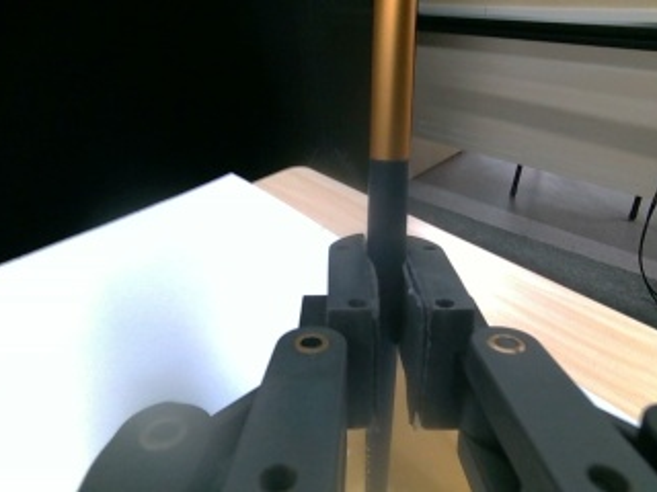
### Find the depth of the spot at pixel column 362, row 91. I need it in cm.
It's about 110.7 cm away.

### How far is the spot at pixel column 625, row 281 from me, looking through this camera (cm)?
Roughly 125.7 cm from the viewpoint.

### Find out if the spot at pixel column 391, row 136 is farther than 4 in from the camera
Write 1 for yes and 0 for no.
0

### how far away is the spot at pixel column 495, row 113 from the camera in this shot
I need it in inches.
About 54.9 in from the camera.

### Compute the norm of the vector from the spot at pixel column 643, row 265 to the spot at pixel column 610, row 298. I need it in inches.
Looks like 8.1 in.

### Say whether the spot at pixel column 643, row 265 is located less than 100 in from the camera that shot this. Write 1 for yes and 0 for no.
1

